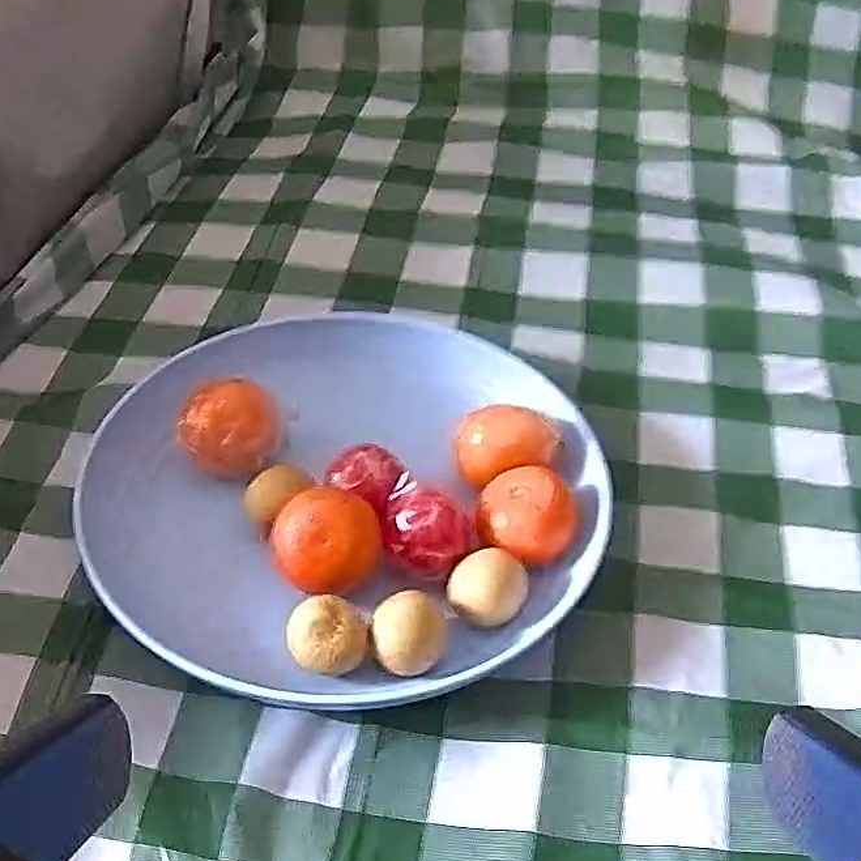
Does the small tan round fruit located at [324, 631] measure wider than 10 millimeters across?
yes
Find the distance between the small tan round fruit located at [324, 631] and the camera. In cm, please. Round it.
31 centimeters
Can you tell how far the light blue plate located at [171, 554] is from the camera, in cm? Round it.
35 centimeters
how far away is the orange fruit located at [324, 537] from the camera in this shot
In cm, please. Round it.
33 centimeters
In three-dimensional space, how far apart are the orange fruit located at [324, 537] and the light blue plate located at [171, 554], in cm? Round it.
6 centimeters
